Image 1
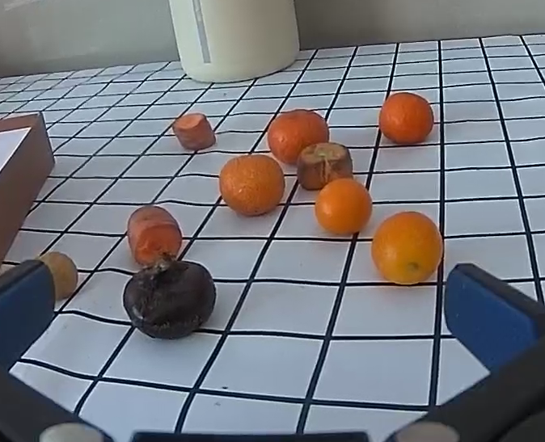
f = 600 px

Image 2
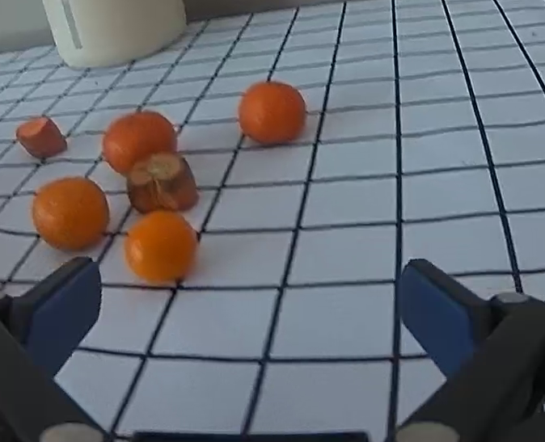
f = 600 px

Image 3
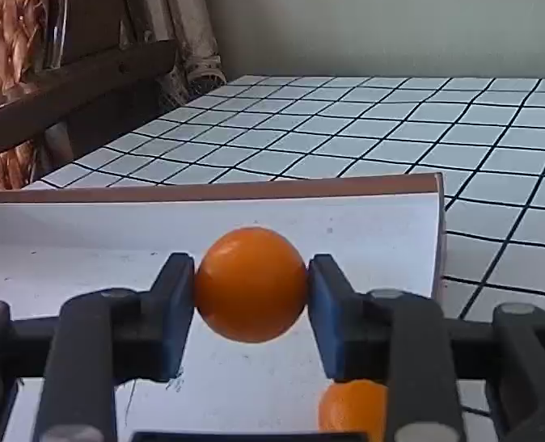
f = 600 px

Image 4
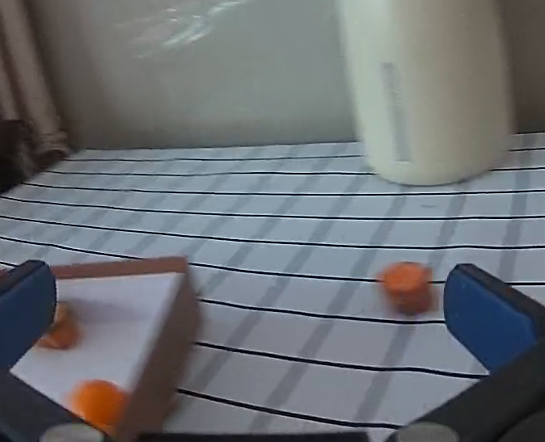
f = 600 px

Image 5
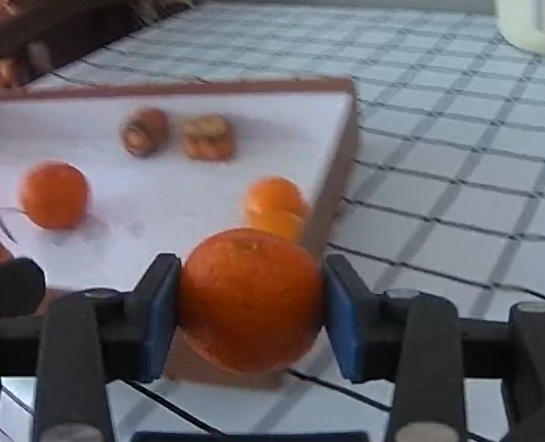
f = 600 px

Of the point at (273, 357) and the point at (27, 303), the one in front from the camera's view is the point at (273, 357).
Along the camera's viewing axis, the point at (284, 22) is 65.1 centimetres out.
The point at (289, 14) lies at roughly 68.2 centimetres from the camera.
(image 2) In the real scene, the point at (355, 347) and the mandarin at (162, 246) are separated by 9.1 centimetres, point to point.
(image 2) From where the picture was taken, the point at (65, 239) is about 28.5 centimetres away.
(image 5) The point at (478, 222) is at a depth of 30.3 centimetres.
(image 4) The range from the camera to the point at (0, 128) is 75.5 centimetres.
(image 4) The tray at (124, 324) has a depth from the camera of 36.9 centimetres.
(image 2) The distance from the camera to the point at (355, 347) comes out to 21.4 centimetres.
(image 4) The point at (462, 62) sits 42.6 centimetres from the camera.
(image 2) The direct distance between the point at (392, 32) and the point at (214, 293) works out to 30.5 centimetres.
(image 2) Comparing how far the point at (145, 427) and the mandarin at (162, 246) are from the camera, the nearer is the point at (145, 427).
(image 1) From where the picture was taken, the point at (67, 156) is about 50.5 centimetres away.
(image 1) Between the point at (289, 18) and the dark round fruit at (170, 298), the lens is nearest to the dark round fruit at (170, 298).
